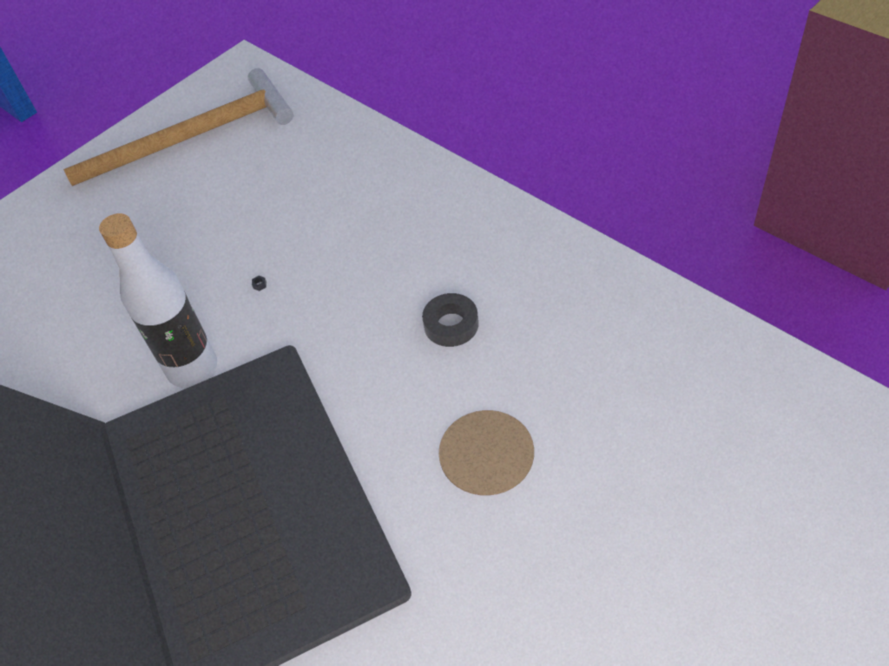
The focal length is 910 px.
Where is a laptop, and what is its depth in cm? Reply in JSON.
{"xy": [186, 528], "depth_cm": 89.7}
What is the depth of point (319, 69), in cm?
273.4
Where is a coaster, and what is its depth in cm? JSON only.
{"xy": [486, 453], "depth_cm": 92.7}
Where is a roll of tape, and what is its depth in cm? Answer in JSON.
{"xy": [452, 331], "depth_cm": 100.6}
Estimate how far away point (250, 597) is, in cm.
84.7
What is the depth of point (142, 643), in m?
0.80
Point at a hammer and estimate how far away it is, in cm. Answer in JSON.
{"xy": [187, 129], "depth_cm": 126.0}
